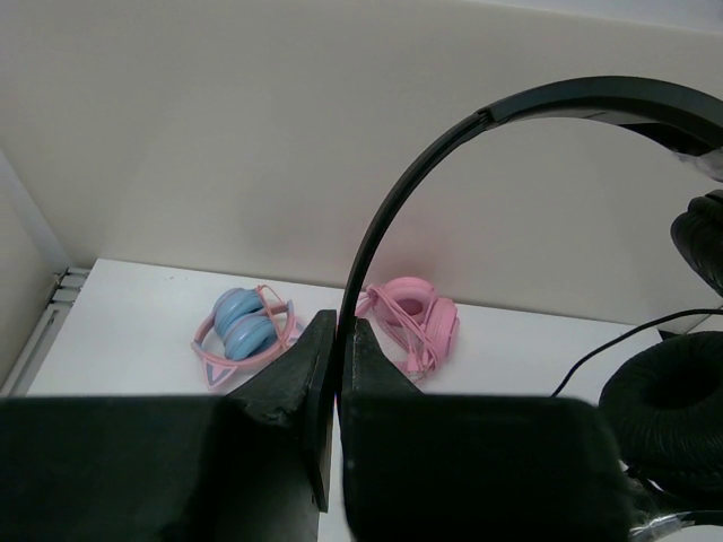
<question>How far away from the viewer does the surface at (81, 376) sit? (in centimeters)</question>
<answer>64.1 cm</answer>
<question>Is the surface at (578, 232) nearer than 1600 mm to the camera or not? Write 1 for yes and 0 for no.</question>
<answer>1</answer>
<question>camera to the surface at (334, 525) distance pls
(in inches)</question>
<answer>22.9 in</answer>
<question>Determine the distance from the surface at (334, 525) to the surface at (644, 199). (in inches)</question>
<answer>24.7 in</answer>
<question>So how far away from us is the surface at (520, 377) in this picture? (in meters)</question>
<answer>0.777 m</answer>
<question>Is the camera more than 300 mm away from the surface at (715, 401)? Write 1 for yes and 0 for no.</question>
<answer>0</answer>
